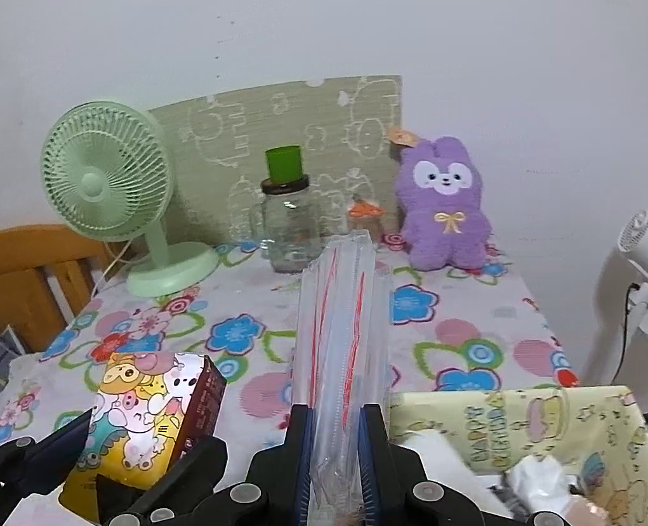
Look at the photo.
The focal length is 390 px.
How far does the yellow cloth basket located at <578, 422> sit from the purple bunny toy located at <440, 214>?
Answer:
38.0cm
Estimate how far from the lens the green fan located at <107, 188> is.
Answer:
46.5cm
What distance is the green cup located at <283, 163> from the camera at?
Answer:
53.9cm
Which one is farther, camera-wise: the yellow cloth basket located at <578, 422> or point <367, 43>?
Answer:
point <367, 43>
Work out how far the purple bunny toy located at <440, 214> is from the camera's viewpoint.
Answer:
54.7cm
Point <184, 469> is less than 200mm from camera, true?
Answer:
yes
